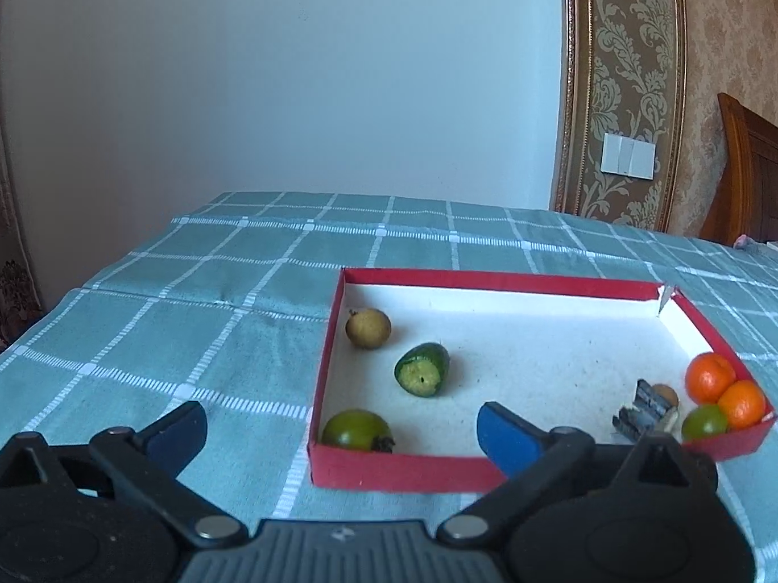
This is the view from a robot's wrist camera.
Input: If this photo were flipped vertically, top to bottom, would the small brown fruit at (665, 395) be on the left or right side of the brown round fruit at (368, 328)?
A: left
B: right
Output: B: right
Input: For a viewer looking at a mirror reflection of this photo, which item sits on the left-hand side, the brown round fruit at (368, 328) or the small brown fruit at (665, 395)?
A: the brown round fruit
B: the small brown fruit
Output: B: the small brown fruit
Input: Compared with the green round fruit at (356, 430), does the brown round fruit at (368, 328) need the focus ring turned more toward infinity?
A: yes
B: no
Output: A: yes
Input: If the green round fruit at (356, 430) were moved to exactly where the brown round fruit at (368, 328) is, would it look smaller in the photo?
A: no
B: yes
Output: B: yes
